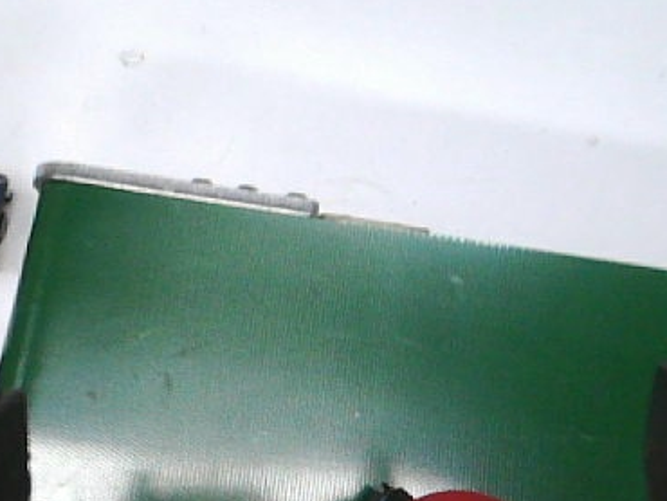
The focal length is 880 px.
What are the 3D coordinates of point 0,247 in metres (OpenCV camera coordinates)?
(-0.116, -0.001, 0.311)

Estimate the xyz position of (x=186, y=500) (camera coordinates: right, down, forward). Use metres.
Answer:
(-0.038, 0.064, 0.228)

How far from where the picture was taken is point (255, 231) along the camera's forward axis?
0.248 meters

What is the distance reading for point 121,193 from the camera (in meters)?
0.247

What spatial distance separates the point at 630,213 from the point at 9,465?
0.279m

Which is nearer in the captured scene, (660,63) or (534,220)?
(534,220)

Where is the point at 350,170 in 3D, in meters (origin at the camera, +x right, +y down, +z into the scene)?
(0.006, -0.030, 0.329)

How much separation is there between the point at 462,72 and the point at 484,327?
13.5cm

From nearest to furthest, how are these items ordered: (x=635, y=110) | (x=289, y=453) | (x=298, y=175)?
(x=289, y=453) → (x=298, y=175) → (x=635, y=110)

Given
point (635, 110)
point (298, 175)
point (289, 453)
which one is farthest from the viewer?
point (635, 110)

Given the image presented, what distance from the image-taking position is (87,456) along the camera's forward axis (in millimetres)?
229

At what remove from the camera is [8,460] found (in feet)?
0.340

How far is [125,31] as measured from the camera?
0.336 meters

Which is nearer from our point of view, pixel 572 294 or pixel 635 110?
pixel 572 294

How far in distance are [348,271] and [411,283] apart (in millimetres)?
18

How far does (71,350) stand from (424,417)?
9.6cm

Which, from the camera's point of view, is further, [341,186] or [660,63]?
[660,63]

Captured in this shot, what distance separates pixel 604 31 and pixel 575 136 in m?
0.049

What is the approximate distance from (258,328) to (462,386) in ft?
0.190

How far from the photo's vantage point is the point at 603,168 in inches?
13.40

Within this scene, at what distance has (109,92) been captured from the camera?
0.328 metres

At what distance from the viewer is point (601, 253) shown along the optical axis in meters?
0.330

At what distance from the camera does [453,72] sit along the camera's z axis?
346mm
